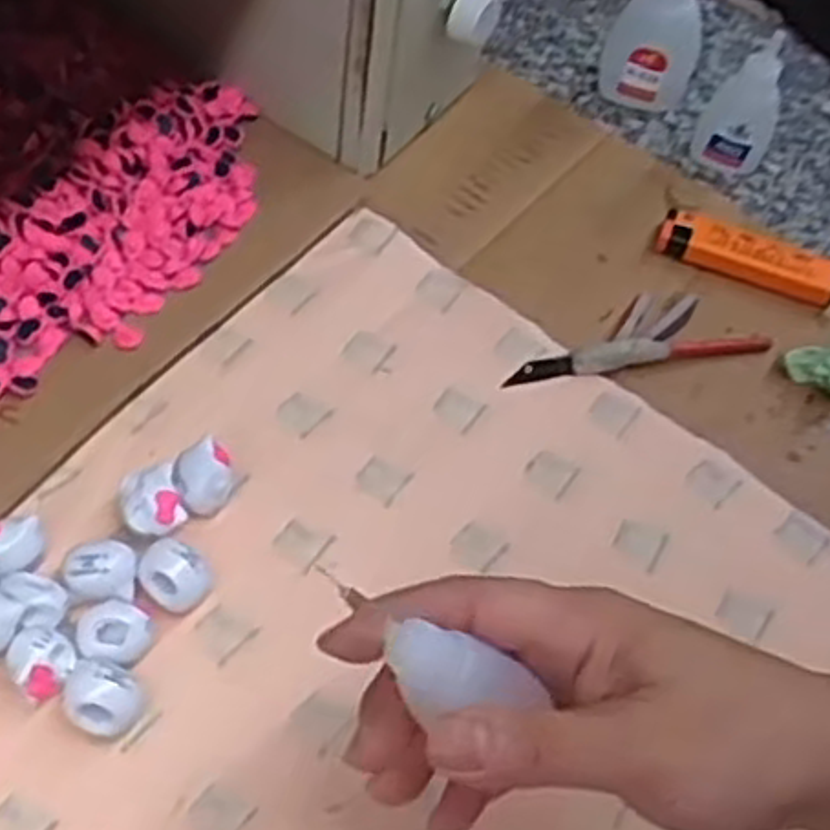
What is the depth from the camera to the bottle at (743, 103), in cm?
57.1
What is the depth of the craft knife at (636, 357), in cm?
51.3
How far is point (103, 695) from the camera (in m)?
0.388
